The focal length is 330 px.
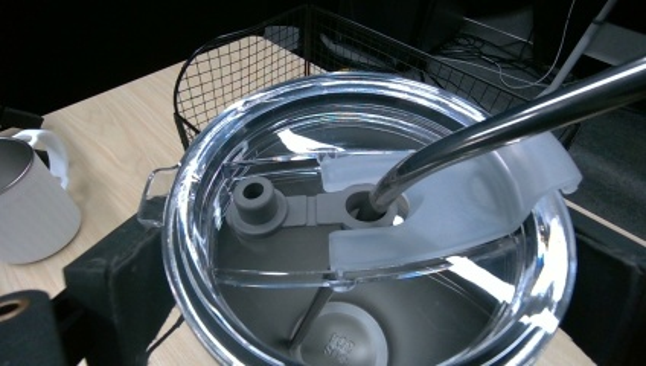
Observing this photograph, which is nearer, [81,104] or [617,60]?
[81,104]

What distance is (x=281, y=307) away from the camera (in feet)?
0.254

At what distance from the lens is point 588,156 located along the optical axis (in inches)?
56.67

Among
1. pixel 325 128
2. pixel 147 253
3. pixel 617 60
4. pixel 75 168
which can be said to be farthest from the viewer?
pixel 617 60

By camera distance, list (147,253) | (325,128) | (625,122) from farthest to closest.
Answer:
(625,122) → (325,128) → (147,253)

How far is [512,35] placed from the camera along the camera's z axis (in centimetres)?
193.9

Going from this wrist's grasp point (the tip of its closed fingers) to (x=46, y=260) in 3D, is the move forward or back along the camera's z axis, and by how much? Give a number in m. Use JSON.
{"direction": "forward", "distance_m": 0.225}

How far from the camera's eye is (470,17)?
2020 millimetres

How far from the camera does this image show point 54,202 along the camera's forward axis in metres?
0.323

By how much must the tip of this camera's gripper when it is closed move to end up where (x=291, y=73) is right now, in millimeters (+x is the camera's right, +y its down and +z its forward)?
(-64, -201, 481)

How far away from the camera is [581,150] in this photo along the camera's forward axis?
1.462m

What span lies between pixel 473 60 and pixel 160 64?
1.630 m

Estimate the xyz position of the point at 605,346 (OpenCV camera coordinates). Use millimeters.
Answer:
(55, 32, 64)

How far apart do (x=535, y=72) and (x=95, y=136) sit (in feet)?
6.874

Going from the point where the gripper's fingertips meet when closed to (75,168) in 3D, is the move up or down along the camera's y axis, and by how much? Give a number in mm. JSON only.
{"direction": "up", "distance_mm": 25}

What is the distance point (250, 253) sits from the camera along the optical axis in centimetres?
7.9

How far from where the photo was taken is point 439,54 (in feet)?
6.214

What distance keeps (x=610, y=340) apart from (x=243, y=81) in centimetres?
58.0

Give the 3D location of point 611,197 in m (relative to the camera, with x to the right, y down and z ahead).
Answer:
(1.135, 0.058, 1.289)

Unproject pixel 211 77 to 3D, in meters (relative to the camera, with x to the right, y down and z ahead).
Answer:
(-0.194, -0.184, 0.575)

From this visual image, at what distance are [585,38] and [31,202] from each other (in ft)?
6.414

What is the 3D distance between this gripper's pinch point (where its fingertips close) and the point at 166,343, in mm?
273

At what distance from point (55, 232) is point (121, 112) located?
0.233 metres

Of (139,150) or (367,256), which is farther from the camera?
(139,150)

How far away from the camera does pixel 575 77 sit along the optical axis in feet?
5.474
